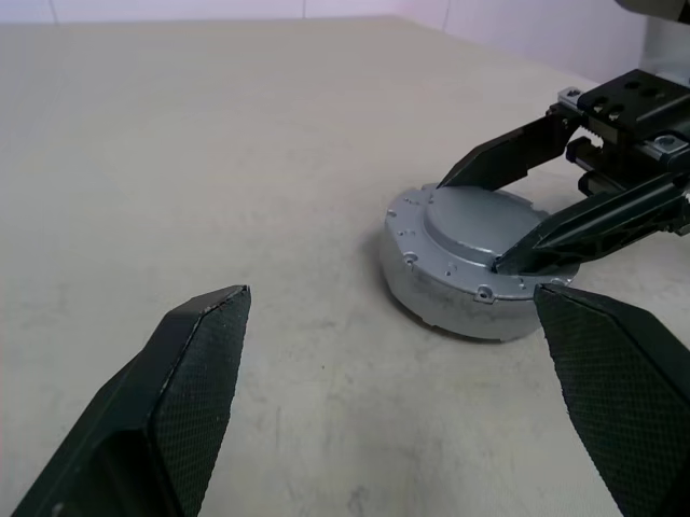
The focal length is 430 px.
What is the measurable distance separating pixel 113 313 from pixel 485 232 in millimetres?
167

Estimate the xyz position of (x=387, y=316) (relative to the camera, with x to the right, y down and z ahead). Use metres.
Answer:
(0.019, 0.027, 0.204)

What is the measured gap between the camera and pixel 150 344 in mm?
69

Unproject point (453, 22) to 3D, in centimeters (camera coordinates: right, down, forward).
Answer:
(24.5, -55.1, 97.2)

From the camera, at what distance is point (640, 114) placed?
163 mm

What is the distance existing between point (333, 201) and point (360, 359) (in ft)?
0.401

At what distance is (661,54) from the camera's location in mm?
163

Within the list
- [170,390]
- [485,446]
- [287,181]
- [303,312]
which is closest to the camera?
[170,390]

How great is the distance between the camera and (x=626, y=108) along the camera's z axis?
16.9cm

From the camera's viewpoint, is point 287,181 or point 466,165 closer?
point 466,165

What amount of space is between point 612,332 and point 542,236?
0.096 metres

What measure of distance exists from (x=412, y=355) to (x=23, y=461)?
0.475 ft

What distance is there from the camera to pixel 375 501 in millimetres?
139

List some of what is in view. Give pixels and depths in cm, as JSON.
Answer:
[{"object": "housing", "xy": [453, 275], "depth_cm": 17.5}]

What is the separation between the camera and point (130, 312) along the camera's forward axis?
0.186m

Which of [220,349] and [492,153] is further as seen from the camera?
[492,153]

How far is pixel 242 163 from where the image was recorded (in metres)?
0.301

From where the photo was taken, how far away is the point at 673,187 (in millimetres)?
154
